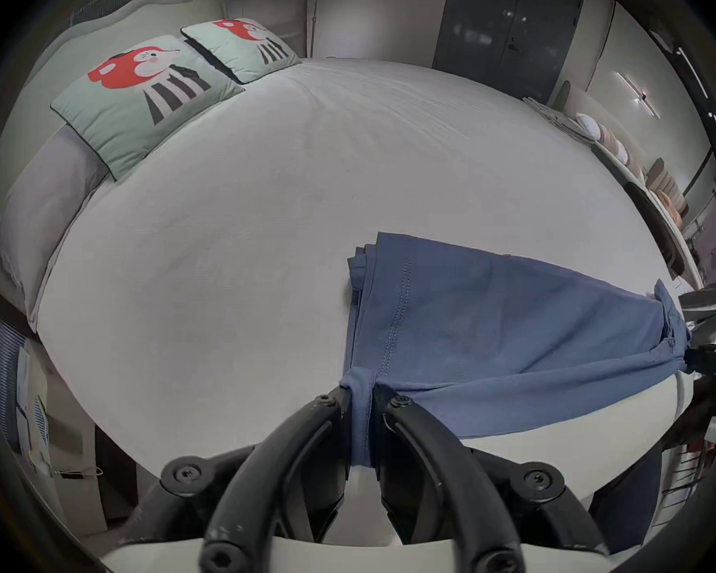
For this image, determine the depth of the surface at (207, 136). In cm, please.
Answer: 28.1 cm
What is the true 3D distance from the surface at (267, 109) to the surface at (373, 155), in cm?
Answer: 28.1 cm
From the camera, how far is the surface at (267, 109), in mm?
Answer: 327 mm
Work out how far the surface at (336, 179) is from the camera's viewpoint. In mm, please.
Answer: 213 mm
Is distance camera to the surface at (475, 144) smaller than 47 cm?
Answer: Yep
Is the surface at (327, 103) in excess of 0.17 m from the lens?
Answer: Yep
